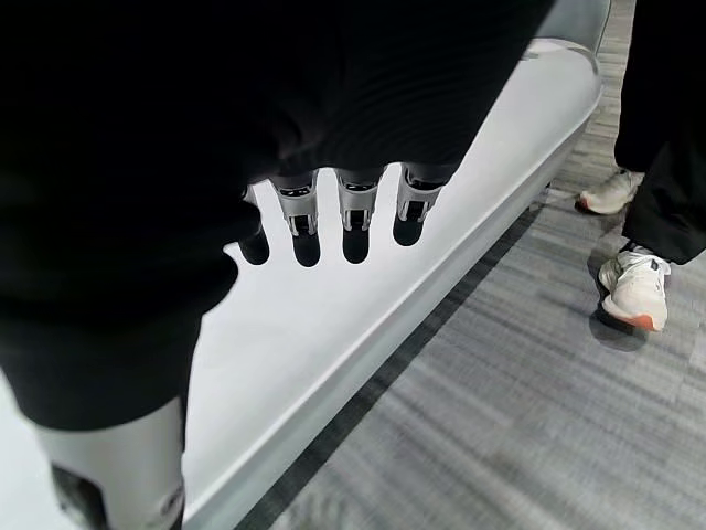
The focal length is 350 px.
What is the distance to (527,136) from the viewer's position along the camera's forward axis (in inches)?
18.71

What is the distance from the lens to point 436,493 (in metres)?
0.555

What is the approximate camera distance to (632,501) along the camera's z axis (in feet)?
1.693

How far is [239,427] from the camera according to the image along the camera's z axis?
297 millimetres

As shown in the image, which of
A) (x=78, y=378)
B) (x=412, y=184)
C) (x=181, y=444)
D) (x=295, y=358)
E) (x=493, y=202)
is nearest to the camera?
(x=78, y=378)

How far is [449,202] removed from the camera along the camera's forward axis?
1.337ft

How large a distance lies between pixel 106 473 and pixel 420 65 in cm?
9.5

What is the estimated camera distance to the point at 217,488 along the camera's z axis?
305 millimetres

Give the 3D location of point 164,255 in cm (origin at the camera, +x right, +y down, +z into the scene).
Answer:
(-2.7, -0.4, 5.5)

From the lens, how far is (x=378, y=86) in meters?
0.065

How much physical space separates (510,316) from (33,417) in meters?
0.787

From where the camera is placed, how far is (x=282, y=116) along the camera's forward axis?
59 mm

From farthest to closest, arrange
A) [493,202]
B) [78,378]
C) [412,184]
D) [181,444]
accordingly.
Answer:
[493,202]
[412,184]
[181,444]
[78,378]

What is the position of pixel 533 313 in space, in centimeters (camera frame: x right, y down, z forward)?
(40.8, 6.4, 72.6)

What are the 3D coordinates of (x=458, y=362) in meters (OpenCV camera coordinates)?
(0.237, 0.157, 0.679)

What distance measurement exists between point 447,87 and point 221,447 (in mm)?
306

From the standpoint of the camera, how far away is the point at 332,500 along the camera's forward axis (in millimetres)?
568

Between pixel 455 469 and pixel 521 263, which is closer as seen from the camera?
pixel 455 469

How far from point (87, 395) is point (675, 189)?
0.897 metres

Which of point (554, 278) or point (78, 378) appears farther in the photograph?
point (554, 278)

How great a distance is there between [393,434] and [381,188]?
435 mm

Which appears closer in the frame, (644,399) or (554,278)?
(644,399)
